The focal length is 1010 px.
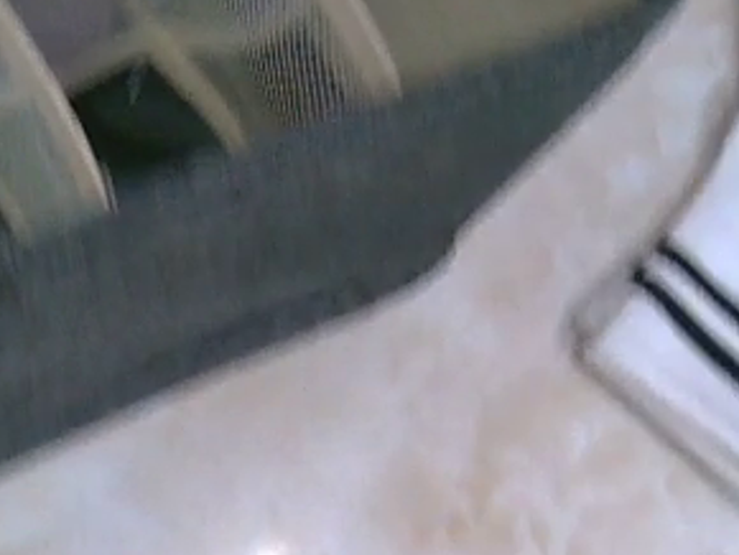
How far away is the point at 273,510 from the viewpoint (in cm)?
23.4

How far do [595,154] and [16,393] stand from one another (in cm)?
21.0

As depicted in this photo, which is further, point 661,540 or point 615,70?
point 661,540

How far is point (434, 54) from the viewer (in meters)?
0.241

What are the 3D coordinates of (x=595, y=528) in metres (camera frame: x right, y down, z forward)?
(0.059, 0.066, 0.266)

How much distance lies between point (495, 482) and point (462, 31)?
110mm

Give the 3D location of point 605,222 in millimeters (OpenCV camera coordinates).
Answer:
(69, -15, 315)

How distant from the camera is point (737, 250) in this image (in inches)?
12.92

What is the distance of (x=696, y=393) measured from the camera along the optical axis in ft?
0.945

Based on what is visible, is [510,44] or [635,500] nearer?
[510,44]

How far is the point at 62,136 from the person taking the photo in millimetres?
171

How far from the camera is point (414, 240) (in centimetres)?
23.4

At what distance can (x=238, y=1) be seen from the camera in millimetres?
228

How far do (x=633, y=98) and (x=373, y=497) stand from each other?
0.169m

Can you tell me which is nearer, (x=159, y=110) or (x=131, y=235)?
(x=131, y=235)

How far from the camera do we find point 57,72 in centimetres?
24.1

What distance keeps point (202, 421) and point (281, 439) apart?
2.0 centimetres

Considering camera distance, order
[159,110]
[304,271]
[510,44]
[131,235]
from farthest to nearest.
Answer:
[159,110] > [510,44] > [304,271] > [131,235]

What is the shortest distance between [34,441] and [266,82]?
9.5 cm

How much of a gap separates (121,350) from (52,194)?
3.2cm

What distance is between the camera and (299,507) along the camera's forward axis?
237 millimetres

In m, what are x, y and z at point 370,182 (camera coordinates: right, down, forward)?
(0.000, -0.016, 0.181)

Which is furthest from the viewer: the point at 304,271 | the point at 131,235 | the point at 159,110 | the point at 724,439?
the point at 724,439
